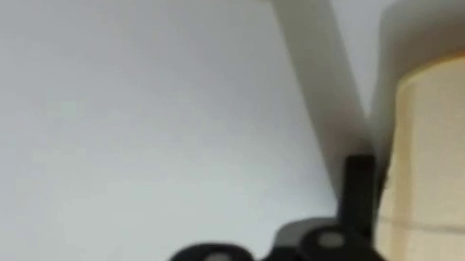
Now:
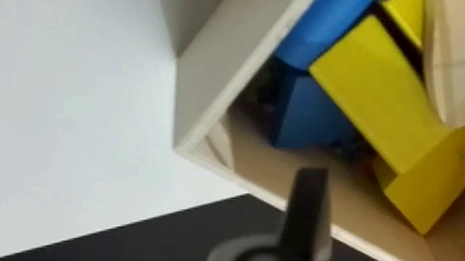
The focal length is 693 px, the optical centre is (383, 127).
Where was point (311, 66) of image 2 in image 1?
out of view
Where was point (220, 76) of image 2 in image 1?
out of view
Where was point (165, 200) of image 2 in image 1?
out of view
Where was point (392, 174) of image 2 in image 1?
out of view
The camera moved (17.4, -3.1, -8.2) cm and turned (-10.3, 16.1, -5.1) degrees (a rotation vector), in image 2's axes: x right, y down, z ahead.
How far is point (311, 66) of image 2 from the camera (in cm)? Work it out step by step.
Same point in image 1: out of view, so can't triangulate
Depth by eye ≈ 23.1 cm
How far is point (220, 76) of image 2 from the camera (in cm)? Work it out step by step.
Same point in image 1: out of view, so can't triangulate
Depth by eye ≈ 20.6 cm
